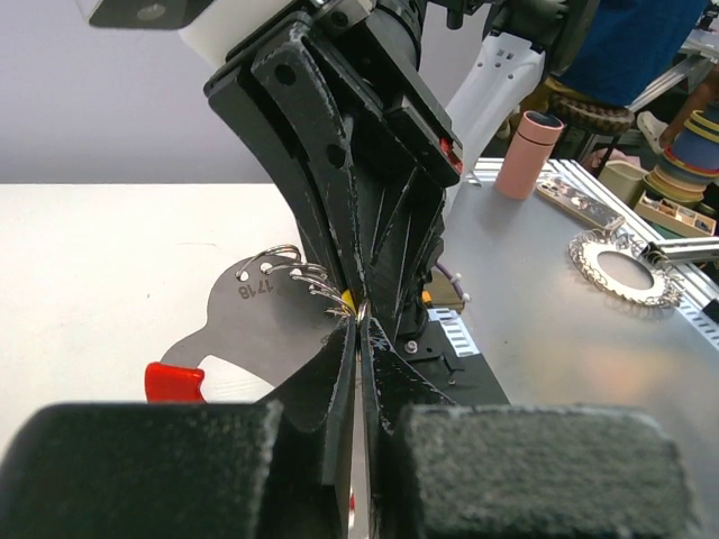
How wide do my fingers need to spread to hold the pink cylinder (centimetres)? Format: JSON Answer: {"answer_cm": 6.0}
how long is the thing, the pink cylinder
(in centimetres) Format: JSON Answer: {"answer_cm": 14.2}
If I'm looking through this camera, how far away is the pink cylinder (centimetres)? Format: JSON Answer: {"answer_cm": 71.4}
